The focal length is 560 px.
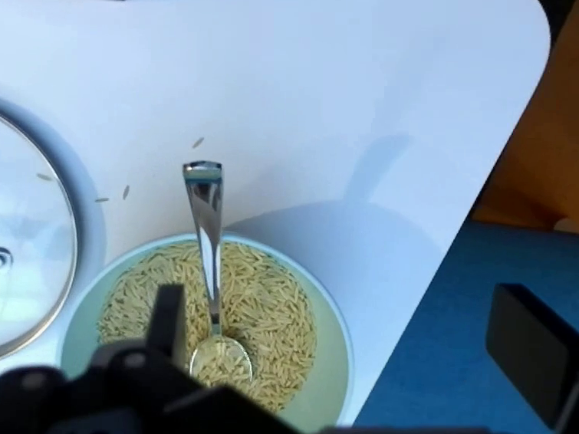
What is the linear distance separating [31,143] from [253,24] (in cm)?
14.1

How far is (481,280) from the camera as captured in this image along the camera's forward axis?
0.57 metres

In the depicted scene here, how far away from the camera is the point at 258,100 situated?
0.32 meters

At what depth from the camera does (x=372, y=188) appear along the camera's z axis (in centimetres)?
34.4

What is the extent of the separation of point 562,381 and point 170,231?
0.25 m

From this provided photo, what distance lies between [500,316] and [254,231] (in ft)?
0.66

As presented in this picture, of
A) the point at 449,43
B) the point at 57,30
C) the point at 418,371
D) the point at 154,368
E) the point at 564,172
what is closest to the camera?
the point at 154,368

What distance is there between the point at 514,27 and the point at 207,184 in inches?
8.23

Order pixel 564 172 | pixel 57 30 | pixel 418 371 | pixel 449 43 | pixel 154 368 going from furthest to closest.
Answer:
pixel 564 172 → pixel 418 371 → pixel 449 43 → pixel 57 30 → pixel 154 368

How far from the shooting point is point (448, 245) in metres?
0.36

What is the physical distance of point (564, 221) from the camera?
1.10m

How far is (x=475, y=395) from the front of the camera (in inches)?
21.97

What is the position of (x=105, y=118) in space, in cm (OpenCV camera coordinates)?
(-10.6, -5.7, 31.6)

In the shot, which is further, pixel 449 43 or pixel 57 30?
pixel 449 43

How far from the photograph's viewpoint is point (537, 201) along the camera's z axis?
108.8 centimetres

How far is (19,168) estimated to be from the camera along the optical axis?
0.31 metres

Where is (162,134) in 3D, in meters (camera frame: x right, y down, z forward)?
(-0.074, -0.048, 0.322)

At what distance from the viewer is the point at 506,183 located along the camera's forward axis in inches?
42.30

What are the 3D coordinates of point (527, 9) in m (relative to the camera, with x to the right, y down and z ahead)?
(0.130, -0.114, 0.332)

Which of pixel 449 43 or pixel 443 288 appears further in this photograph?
pixel 443 288

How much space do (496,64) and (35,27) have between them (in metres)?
0.26

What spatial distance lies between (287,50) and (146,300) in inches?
6.42

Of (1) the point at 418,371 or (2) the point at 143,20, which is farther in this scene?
(1) the point at 418,371
